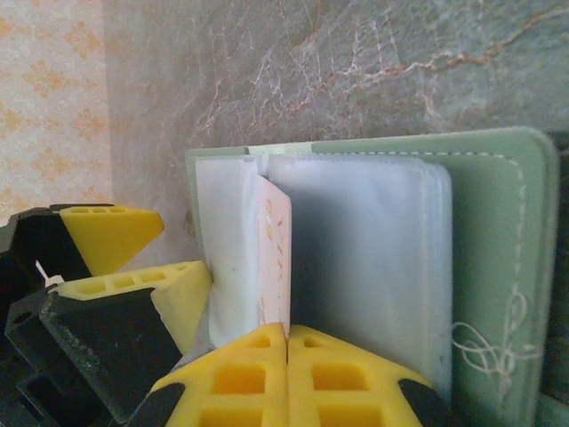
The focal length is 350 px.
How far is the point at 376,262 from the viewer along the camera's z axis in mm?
75

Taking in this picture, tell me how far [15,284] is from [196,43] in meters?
0.153

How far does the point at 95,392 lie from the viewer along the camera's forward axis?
0.138 metres

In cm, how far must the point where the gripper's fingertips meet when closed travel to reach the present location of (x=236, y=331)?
6.6

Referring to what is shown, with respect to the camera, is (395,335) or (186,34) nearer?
(395,335)

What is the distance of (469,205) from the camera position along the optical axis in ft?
0.197

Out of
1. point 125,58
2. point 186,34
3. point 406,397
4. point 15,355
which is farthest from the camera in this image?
point 125,58

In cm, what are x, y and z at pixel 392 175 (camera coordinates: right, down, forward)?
(2.1, -0.7, 6.9)

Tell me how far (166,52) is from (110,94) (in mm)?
385

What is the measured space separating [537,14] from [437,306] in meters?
0.050

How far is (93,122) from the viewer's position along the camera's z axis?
0.630 meters

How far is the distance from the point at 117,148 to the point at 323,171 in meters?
0.521

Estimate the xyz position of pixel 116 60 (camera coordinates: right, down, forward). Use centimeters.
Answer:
(-23.3, -20.5, 47.0)

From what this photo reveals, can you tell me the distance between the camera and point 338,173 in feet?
0.273

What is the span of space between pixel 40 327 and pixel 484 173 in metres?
0.143

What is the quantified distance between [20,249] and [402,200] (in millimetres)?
204

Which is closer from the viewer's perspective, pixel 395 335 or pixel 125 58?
pixel 395 335

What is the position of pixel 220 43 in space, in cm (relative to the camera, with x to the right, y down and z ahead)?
(-3.1, -7.7, 15.8)

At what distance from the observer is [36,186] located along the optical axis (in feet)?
1.981

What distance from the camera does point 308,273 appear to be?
99 millimetres

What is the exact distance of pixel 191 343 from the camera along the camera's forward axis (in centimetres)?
15.3

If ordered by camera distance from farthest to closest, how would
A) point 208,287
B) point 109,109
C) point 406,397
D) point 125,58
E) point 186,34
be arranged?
point 109,109 → point 125,58 → point 186,34 → point 208,287 → point 406,397

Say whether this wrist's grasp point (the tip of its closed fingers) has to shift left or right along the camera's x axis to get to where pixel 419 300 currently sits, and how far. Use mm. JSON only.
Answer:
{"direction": "right", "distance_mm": 25}

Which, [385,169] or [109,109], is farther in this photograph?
[109,109]

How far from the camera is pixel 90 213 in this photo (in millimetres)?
226

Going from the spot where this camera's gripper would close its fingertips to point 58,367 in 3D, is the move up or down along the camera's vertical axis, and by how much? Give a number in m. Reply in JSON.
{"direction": "down", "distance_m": 0.022}

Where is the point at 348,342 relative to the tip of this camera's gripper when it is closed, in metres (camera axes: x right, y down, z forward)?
(0.015, -0.002, -0.007)
